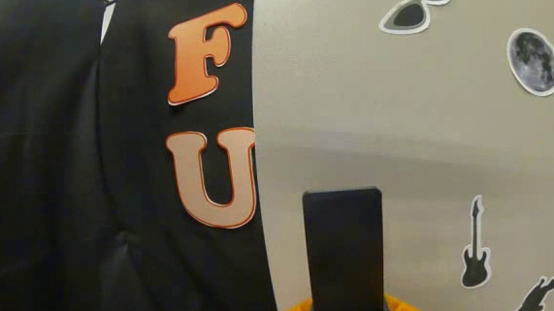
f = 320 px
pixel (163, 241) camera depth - 898 millimetres
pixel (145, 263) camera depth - 899 millimetres
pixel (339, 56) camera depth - 161 millimetres
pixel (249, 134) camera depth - 782 millimetres
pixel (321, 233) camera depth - 124 millimetres
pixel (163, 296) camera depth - 891 millimetres
